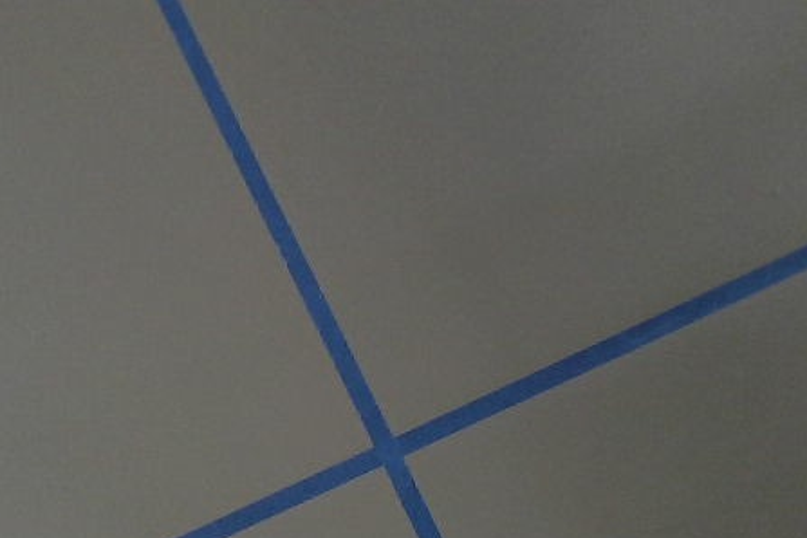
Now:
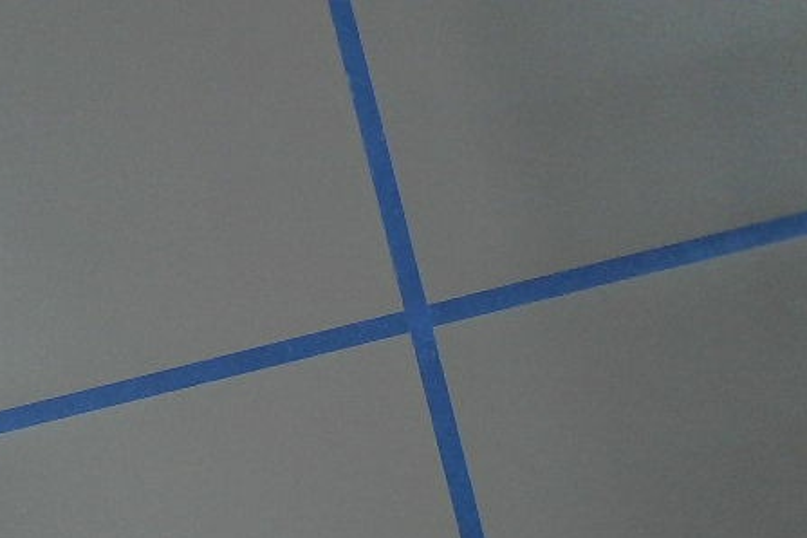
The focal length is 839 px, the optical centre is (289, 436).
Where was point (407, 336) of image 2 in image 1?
[381, 469]
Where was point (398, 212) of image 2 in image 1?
[349, 357]
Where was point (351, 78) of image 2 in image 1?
[282, 243]
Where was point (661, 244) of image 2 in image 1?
[598, 340]
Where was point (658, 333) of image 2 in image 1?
[612, 423]
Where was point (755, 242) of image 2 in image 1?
[685, 321]
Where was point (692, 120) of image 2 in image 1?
[603, 219]
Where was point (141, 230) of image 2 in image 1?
[120, 418]
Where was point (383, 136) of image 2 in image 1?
[322, 290]
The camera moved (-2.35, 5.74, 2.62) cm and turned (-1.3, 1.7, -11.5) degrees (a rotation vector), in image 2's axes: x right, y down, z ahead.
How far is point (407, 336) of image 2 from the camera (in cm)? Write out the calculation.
Match in image 1: (381, 469)
Lens distortion: small
Corrected for the turn = (381, 469) rotated by (1.3, -1.7, 11.5) degrees = (349, 465)
Shift in y = 465 − 336 = 129 px
Pixels from centre = 465 − 436 = 29 px
Depth = (focal length × move down − pixels from centre × move ahead) ÷ shift = (839 × 5.74 − 29 × 2.62) ÷ 129 = (4815.86 − 75.98) ÷ 129 = 4739.88 ÷ 129 = 36.7 cm
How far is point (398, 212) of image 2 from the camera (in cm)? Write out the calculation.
Match in image 1: (349, 357)
Lens distortion: small
Corrected for the turn = (349, 357) rotated by (1.3, -1.7, 11.5) degrees = (341, 349)
Shift in y = 349 − 212 = 137 px
Pixels from centre = 349 − 436 = -87 px
Depth = (focal length × move down − pixels from centre × move ahead) ÷ shift = (839 × 5.74 − (-87) × 2.62) ÷ 137 = (4815.86 − (-227.94)) ÷ 137 = 5043.8 ÷ 137 = 36.8 cm
